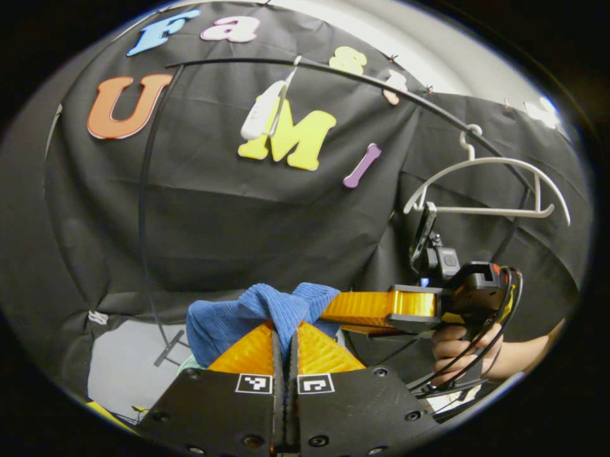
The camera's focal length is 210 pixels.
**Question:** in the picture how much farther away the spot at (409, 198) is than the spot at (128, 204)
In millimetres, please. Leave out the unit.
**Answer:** 494

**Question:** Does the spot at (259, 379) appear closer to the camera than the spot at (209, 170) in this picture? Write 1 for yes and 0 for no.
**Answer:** 1

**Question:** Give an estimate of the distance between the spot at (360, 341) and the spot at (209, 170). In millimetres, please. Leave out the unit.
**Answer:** 1492

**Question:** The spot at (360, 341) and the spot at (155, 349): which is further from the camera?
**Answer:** spot at (360, 341)

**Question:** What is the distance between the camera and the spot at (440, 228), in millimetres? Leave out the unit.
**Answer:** 829

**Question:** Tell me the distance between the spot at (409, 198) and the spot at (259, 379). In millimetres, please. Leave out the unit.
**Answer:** 1109

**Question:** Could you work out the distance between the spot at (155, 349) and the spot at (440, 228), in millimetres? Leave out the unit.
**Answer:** 1678

